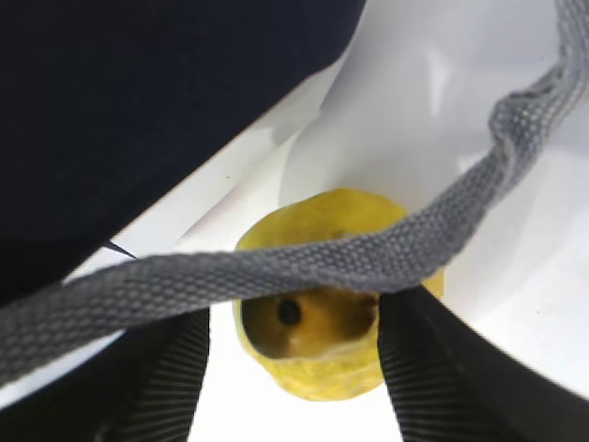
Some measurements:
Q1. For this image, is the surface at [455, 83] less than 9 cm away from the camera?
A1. no

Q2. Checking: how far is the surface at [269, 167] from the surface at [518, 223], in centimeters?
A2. 10.8

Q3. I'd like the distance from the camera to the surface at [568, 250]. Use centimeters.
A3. 16.5

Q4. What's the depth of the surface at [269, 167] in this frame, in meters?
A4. 0.216

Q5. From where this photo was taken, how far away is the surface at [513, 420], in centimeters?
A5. 6.1

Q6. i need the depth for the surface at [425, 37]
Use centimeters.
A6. 17.8

